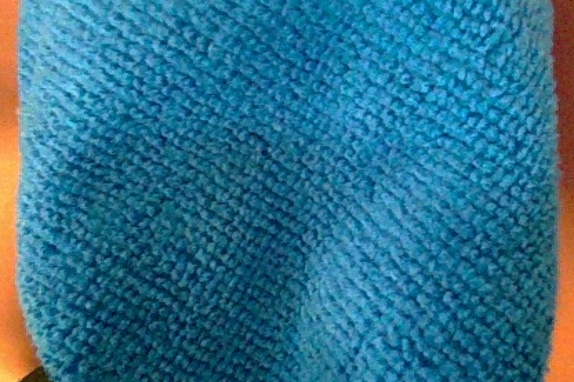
[request] fingertips to the towel at (286, 203) under 1 cm? Answer yes or no.
[reply] No
